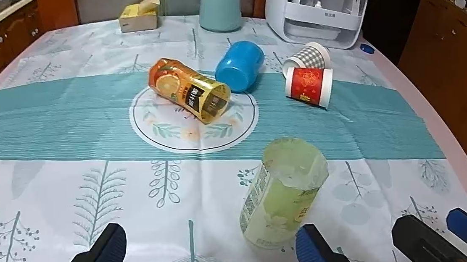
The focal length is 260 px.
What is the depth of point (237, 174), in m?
0.317
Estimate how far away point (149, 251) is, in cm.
24.6
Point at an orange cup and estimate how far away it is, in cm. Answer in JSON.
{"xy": [188, 89], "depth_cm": 34.9}
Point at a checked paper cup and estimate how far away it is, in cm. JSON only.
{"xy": [306, 54], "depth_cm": 43.3}
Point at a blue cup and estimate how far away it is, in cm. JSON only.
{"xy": [240, 71], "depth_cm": 39.3}
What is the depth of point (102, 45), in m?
0.566
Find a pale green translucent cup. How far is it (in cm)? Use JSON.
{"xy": [280, 194], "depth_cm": 18.8}
